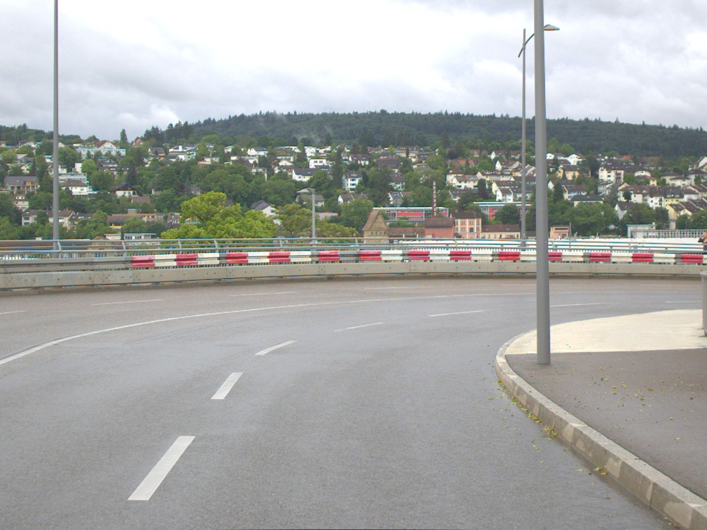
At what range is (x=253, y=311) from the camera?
31370 mm

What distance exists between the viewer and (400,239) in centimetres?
4868

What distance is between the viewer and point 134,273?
3940 cm

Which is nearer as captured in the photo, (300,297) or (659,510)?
(659,510)

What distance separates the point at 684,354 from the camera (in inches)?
777

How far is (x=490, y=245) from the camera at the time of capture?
168ft

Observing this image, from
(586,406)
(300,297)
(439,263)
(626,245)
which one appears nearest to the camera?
(586,406)

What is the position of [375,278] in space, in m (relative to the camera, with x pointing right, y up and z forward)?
(0.70, -0.43, 47.30)

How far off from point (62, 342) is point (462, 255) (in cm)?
2912

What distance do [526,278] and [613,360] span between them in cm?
3192

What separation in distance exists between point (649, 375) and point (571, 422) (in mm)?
4408

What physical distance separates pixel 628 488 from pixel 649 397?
15.0ft

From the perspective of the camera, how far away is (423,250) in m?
49.0

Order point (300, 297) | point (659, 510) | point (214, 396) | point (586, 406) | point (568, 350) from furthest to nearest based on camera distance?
point (300, 297) → point (568, 350) → point (214, 396) → point (586, 406) → point (659, 510)

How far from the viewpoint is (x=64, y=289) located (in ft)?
120

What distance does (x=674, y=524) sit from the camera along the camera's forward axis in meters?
8.54

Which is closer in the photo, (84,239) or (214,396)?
(214,396)

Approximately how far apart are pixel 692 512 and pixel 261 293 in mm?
31098

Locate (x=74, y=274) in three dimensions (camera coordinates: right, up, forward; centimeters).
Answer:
(-686, -22, 3723)

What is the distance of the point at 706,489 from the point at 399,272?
39401 millimetres

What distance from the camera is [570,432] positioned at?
12.8 meters

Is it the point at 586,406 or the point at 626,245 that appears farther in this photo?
the point at 626,245

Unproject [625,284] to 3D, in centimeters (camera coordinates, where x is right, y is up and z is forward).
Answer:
(898, -63, 5009)
